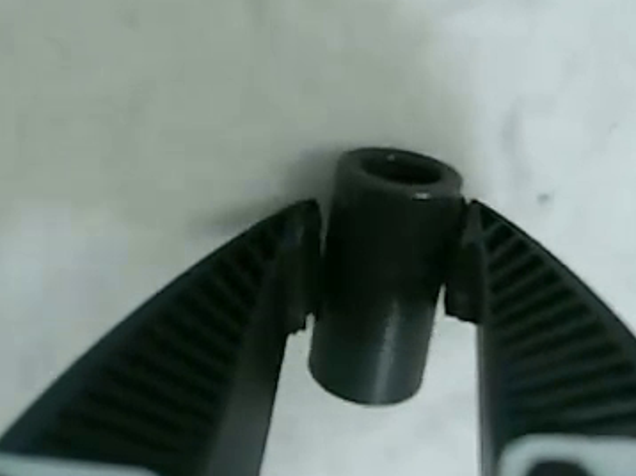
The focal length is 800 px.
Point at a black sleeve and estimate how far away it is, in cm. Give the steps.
Position in the image: (382, 318)
Edges: (366, 403), (408, 151)
Span in pixels = sqrt((408 - 366)^2 + (403 - 151)^2) = 255 px
True span ≈ 3.8 cm
Distance = focal length * true span / span in pixels = 800 * 3.8 / 255 = 11.9 cm
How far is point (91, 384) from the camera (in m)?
0.090
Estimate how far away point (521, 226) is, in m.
0.123
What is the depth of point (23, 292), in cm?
12.4
